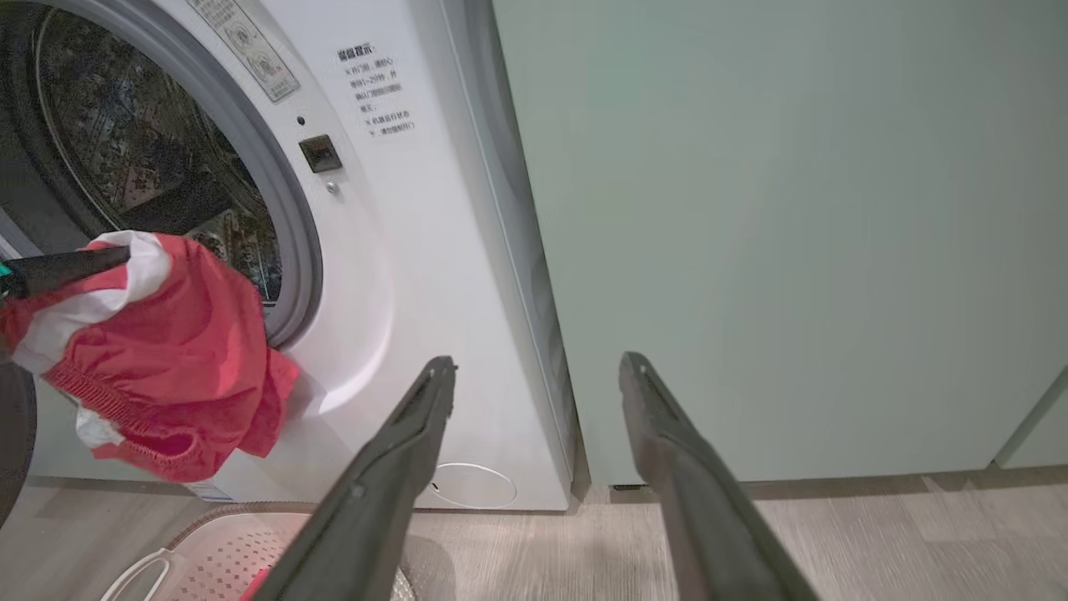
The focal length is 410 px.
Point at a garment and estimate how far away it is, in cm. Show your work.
Position in the image: (146, 340)
Endpoints: (98, 274), (226, 457)
Apparent span = √((226 - 98)² + (457 - 274)²) = 223 px
Real span ≈ 18.3 cm
Depth = focal length × real span / apparent span = 410 × 18.3 / 223 = 33.6 cm
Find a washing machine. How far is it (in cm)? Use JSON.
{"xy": [287, 130], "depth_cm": 27.0}
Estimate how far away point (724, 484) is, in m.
0.069
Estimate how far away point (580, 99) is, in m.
0.228
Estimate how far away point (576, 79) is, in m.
0.222
